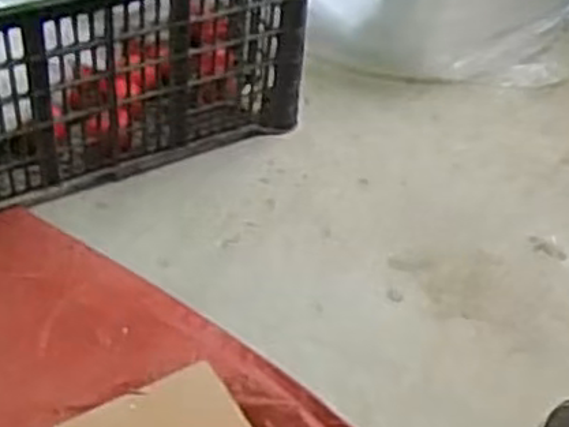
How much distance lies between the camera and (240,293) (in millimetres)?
1086

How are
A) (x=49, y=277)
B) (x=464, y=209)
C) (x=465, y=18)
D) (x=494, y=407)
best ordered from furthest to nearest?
(x=465, y=18) > (x=464, y=209) > (x=49, y=277) > (x=494, y=407)

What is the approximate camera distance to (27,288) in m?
1.090

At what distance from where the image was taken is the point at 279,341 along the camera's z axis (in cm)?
103.2

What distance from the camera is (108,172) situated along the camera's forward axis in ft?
4.109

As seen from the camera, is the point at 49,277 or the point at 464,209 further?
the point at 464,209

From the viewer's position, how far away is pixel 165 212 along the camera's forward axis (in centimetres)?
119.7

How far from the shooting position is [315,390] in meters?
0.987

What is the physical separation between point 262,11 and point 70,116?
0.299m

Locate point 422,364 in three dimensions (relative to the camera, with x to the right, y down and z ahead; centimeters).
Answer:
(16.1, 17.6, 104.1)

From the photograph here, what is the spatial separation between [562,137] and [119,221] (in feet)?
2.220

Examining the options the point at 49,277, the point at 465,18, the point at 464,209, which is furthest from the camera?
the point at 465,18

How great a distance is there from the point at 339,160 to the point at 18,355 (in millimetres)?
539

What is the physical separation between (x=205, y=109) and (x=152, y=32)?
0.553 feet

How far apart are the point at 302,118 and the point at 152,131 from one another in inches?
9.35

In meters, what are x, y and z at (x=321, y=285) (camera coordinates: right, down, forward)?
(0.046, 0.091, 1.118)

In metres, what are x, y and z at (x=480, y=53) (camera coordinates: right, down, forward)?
(0.321, -0.261, 1.451)

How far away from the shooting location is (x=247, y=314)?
1056 millimetres

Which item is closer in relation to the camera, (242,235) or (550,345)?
(550,345)

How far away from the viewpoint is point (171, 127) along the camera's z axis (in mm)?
1251

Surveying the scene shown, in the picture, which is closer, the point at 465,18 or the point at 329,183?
the point at 329,183

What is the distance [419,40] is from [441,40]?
0.035 meters

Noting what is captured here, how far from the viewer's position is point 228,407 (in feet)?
2.450
